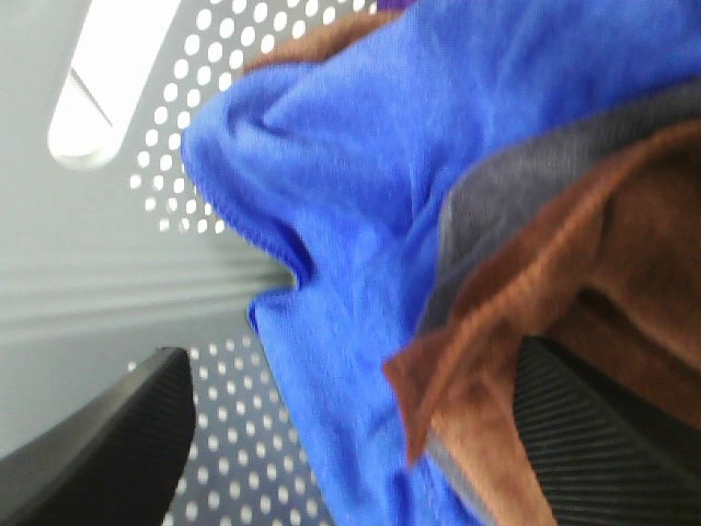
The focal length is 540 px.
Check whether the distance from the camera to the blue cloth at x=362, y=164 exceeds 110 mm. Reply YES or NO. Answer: YES
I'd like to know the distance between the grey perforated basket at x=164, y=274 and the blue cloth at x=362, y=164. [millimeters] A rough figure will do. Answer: 111 mm
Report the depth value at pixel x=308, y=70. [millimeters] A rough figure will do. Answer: 218 mm
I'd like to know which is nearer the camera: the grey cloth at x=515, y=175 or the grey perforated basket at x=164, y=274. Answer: the grey cloth
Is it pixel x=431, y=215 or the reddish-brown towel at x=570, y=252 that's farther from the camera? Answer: pixel x=431, y=215
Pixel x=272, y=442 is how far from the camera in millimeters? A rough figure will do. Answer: 246 mm
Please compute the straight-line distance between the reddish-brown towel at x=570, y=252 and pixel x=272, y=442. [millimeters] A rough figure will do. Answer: 172 mm
